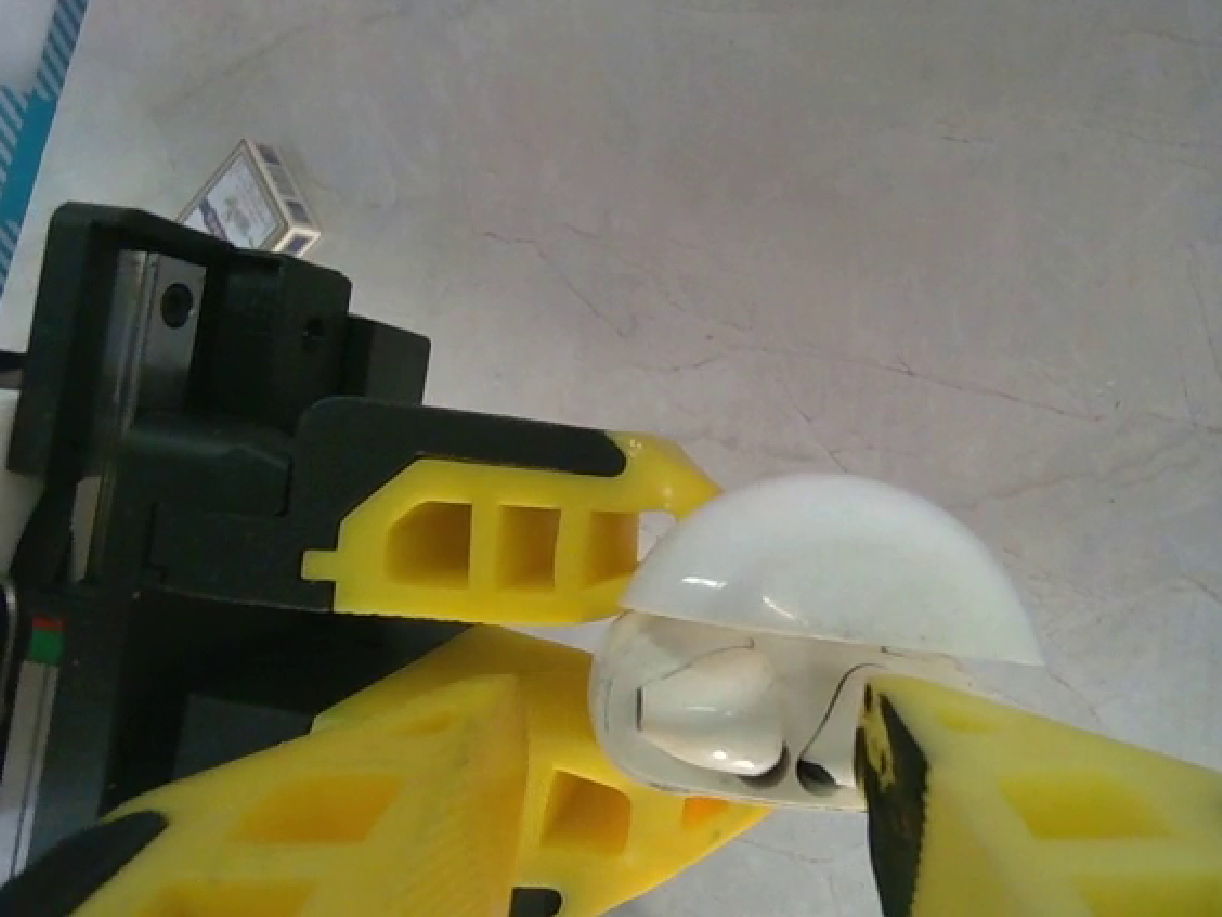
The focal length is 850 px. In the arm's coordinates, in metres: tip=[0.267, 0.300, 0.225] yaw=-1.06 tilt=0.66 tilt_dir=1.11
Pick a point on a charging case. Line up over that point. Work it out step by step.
Charging case: pixel (822, 571)
Where the gripper would land: (711, 709)
Offset right in the image ≈ 0.016 m
Offset up in the image ≈ 0.018 m
Image right, in the arm's axes = (cos(yaw), sin(yaw)) = (cos(-1.06), sin(-1.06)) = (0.489, -0.872)
Image up, in the arm's axes = (-sin(yaw), cos(yaw)) = (0.872, 0.489)
Move = offset right * image right + offset up * image up = 0.016 * (0.489, -0.872) + 0.018 * (0.872, 0.489) = (0.024, -0.005) m
New position = tip + move = (0.267, 0.300) + (0.024, -0.005) = (0.291, 0.295) m
Distance to move = sqrt(0.024^2 + (-0.005)^2) = 0.025 m
Already lined up (within 0.02 m)? 0.025 >= 0.02, so no
